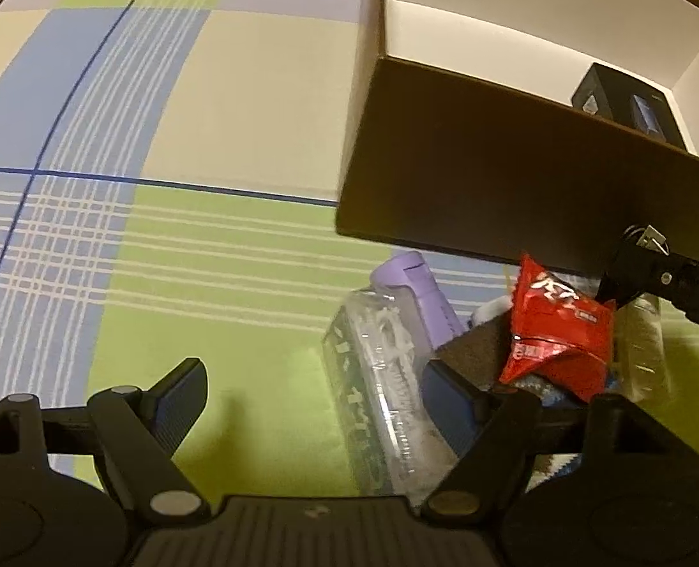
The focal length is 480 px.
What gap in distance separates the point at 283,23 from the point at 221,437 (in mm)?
297

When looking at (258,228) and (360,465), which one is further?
(258,228)

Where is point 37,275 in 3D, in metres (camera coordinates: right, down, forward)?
(-0.167, -0.002, 0.216)

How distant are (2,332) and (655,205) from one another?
34.0cm

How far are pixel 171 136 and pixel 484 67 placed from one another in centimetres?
24.4

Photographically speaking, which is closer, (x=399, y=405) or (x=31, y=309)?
(x=399, y=405)

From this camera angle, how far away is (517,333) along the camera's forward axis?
17.2 centimetres

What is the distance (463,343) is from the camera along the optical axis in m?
0.196

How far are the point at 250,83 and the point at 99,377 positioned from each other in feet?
0.686

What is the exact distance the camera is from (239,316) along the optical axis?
0.757 ft

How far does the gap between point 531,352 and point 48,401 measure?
21.6 cm

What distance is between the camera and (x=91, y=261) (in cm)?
22.6

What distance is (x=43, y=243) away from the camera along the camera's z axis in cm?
22.4

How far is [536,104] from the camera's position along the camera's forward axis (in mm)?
160

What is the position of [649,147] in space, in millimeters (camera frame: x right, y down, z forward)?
(128, -55, 167)

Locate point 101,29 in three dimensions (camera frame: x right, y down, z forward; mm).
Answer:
(-191, -196, 295)

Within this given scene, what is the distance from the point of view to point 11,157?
0.240m

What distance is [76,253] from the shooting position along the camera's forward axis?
8.90 inches

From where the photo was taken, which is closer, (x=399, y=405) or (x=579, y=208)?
(x=399, y=405)

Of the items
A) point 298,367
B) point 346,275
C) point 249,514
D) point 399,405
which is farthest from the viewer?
point 346,275

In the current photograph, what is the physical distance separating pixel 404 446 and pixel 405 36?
308 mm

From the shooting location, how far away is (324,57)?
0.317m

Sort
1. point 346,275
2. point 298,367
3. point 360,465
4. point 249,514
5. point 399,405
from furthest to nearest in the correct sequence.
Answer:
point 346,275 → point 298,367 → point 360,465 → point 399,405 → point 249,514
